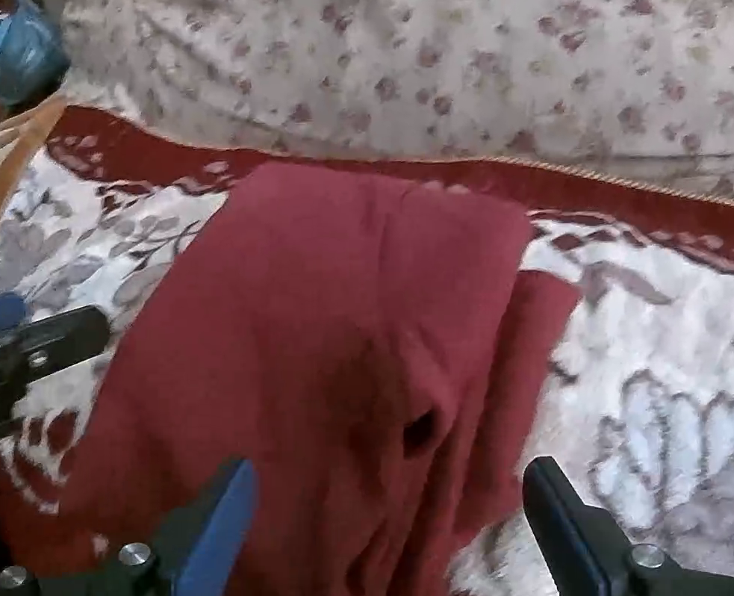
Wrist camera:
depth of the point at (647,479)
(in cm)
Approx. 17.4 centimeters
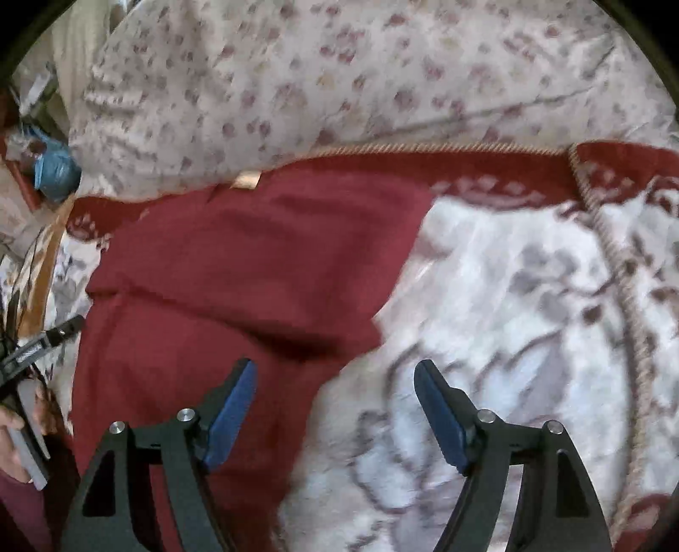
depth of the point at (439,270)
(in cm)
Approx. 17.0 centimeters
